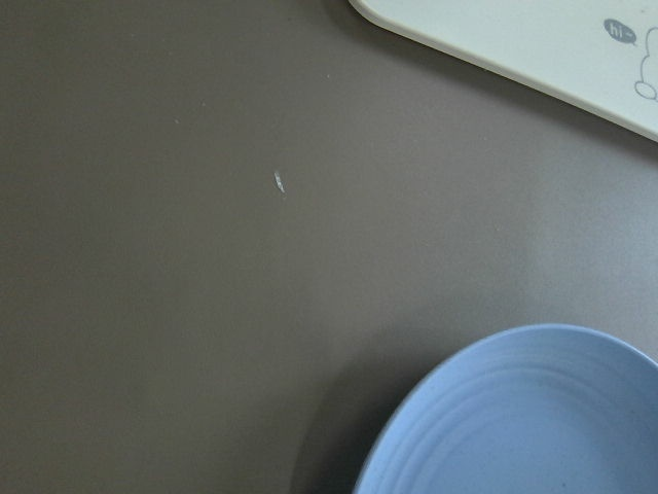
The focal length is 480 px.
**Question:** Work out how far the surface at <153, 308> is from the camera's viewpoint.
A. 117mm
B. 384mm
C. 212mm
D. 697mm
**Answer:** C.

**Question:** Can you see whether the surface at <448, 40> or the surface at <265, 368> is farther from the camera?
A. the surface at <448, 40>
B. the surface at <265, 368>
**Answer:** A.

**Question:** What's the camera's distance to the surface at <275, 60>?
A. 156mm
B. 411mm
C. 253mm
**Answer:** C.

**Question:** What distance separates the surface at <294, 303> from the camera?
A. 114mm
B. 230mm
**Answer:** B.

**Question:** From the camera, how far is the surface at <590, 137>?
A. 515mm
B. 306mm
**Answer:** B.

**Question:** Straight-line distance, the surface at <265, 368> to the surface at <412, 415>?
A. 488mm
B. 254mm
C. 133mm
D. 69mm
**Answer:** D.

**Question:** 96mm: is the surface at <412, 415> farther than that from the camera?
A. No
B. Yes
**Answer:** B.

